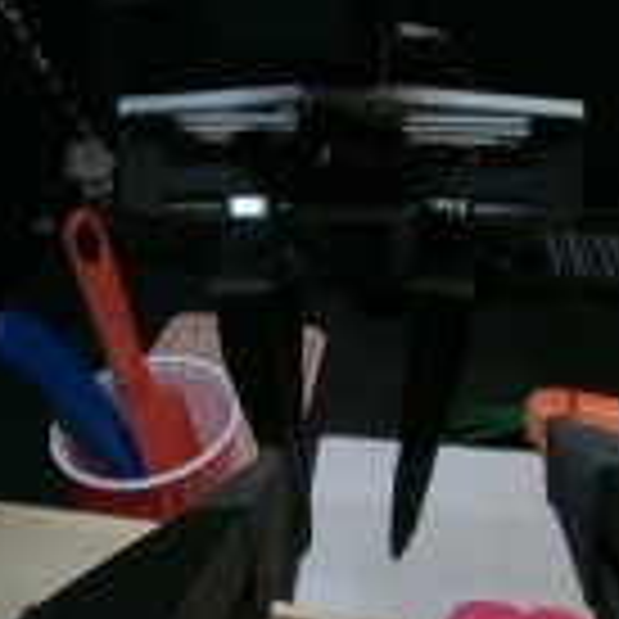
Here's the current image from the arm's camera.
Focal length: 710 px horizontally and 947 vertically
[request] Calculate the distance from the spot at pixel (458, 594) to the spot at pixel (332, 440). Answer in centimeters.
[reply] About 15.5 centimeters.
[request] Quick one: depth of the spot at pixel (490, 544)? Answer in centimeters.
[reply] It's roughly 47.8 centimeters from the lens.
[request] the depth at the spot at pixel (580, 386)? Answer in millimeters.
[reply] Roughly 634 millimeters from the viewpoint.
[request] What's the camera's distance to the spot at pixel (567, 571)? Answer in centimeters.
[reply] I'd say 45.7 centimeters.
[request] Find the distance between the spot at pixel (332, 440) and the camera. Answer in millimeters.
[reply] I'd estimate 564 millimeters.
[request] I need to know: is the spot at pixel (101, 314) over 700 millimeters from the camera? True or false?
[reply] False
